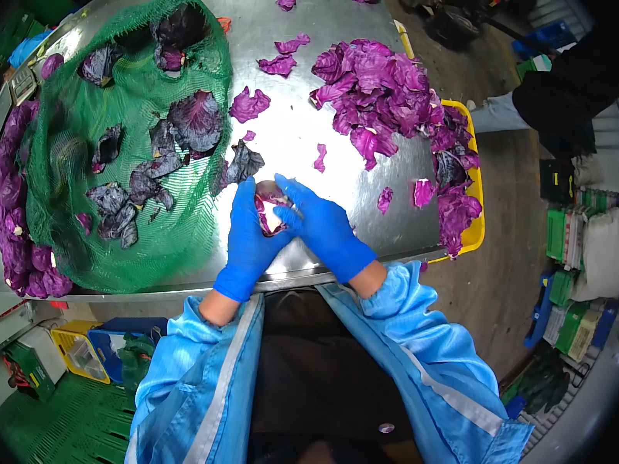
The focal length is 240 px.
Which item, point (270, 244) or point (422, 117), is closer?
point (270, 244)

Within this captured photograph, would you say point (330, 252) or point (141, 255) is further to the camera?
point (141, 255)

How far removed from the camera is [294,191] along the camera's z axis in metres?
0.351

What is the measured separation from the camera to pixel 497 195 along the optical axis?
1490mm

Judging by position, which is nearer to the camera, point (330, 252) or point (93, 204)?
point (330, 252)

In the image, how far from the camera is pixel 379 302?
29.9 centimetres

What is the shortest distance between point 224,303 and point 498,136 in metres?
2.208

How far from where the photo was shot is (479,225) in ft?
2.593

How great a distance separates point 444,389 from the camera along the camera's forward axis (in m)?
0.176

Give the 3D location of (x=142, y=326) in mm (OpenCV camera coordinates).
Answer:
(-1166, 671, 1268)

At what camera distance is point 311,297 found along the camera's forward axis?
15.39 inches

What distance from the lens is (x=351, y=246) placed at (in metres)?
0.327

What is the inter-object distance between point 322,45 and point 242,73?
0.652 ft

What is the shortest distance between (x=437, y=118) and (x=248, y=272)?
1.757ft

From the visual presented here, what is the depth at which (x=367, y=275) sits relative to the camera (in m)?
0.311

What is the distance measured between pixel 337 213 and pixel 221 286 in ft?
0.661

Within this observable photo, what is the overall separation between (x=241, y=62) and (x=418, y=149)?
1.488 ft

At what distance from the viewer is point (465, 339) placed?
25.6cm

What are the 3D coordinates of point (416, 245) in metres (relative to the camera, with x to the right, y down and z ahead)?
(0.252, 0.032, 0.521)

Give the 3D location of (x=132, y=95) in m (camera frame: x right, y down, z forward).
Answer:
(-0.423, -0.333, 0.381)

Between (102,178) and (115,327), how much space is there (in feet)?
4.388
